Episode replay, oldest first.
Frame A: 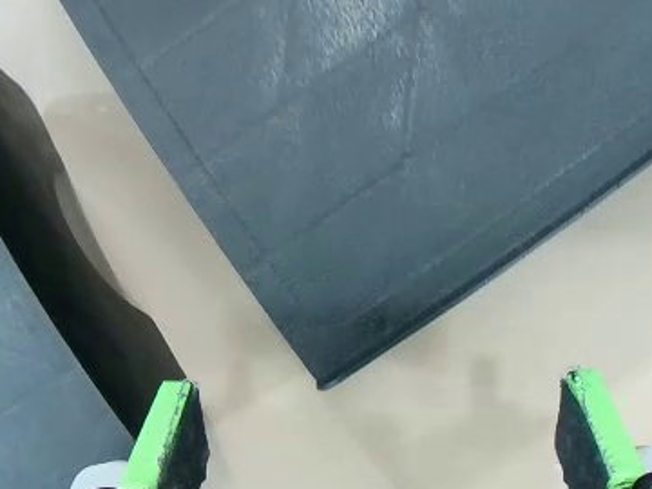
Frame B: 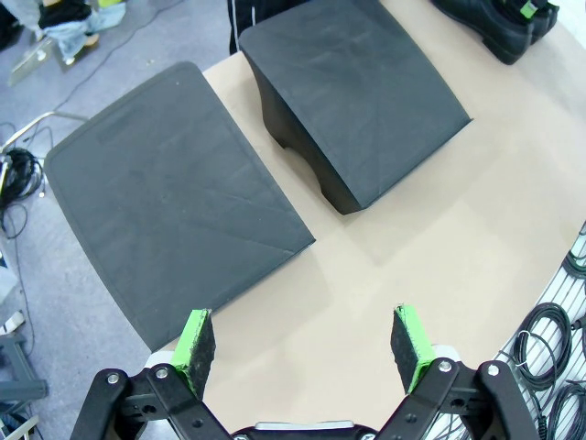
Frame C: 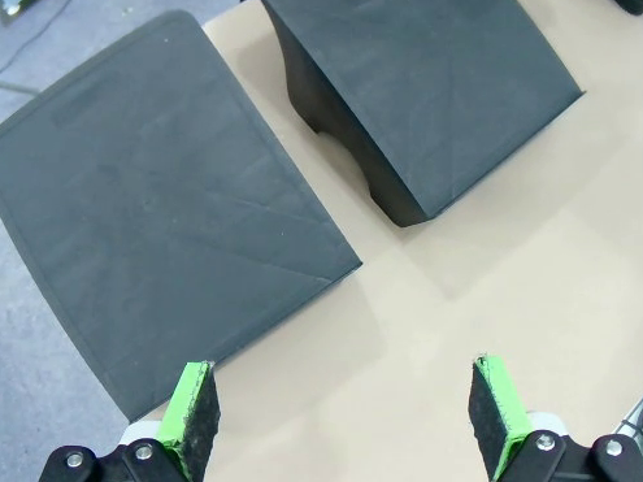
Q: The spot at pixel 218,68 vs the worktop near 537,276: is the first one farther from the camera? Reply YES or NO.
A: NO
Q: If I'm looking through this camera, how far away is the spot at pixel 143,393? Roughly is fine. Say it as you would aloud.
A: thirty-two centimetres
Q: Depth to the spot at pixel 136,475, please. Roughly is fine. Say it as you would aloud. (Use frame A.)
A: eleven centimetres
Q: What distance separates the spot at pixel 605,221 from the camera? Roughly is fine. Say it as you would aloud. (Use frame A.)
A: twenty-four centimetres
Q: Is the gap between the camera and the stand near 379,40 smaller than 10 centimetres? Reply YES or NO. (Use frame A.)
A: NO
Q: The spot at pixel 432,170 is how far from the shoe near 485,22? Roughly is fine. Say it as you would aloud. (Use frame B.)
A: thirty-five centimetres
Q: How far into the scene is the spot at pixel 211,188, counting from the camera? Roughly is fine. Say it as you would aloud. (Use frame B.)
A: thirty-three centimetres
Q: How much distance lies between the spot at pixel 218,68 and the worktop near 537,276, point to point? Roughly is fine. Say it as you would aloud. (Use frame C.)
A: thirty-three centimetres
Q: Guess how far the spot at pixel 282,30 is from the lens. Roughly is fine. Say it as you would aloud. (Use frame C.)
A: thirty-six centimetres
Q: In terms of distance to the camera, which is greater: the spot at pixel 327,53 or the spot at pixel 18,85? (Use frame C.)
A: the spot at pixel 18,85
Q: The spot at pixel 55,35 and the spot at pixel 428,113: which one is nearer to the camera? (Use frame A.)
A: the spot at pixel 428,113
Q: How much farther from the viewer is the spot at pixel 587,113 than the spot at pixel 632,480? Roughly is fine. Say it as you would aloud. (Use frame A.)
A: nine centimetres
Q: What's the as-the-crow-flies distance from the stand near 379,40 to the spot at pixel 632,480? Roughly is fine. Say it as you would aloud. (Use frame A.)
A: fourteen centimetres
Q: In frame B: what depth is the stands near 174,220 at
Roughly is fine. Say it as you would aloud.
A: thirty-two centimetres
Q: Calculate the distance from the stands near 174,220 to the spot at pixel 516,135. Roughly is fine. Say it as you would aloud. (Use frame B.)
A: fifty-four centimetres
